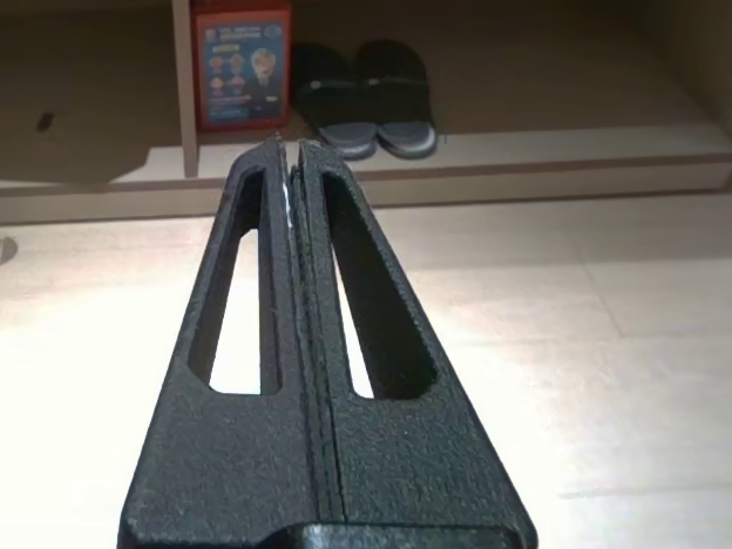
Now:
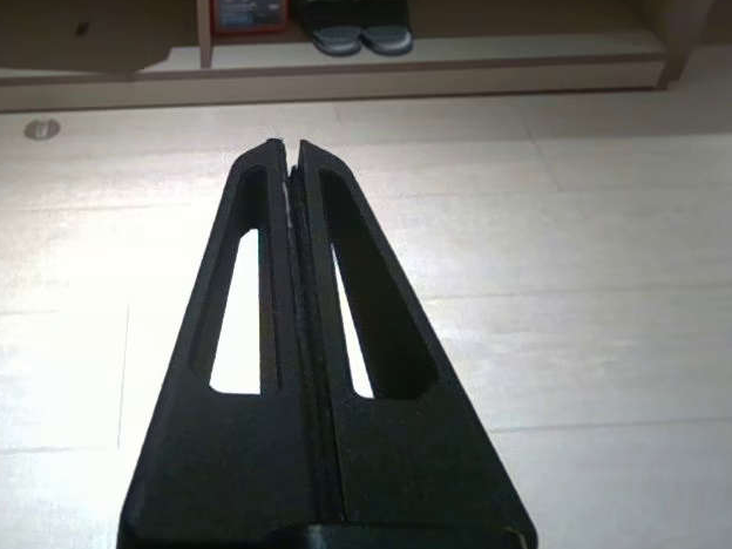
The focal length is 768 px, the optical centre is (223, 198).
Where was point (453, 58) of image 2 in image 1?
[485, 161]
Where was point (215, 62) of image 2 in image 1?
[202, 168]
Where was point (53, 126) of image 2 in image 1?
[9, 246]
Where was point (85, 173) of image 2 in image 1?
[45, 313]
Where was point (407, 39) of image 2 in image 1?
[430, 138]
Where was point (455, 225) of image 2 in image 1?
[498, 389]
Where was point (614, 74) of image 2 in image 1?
[673, 176]
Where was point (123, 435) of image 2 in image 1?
out of view
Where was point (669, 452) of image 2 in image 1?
out of view
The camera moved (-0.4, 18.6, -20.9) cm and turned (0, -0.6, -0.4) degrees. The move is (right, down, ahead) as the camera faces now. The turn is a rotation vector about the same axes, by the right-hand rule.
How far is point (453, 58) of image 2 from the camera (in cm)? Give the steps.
Same point in image 1: (485, 161)
Lens distortion: small
Without the rotation = (485, 161) rotated by (0, 0.6, 0.4) degrees = (494, 163)
Disparity in y = 163 - 58 = 105 px
Pixels from centre = 163 - 198 = -35 px
Depth = (focal length * move down - pixels from centre * move ahead) / disparity = (768 * 18.6 - (-35) * (-20.9)) / 105 = (14284.8 - 731.5) / 105 = 13553.3 / 105 = 129.1 cm
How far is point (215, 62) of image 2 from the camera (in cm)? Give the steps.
Same point in image 1: (202, 168)
Lens distortion: small
Without the rotation = (202, 168) rotated by (0, 0.6, 0.4) degrees = (210, 168)
Disparity in y = 168 - 62 = 106 px
Pixels from centre = 168 - 198 = -30 px
Depth = (focal length * move down - pixels from centre * move ahead) / disparity = (768 * 18.6 - (-30) * (-20.9)) / 106 = (14284.8 - 627) / 106 = 13657.8 / 106 = 128.8 cm
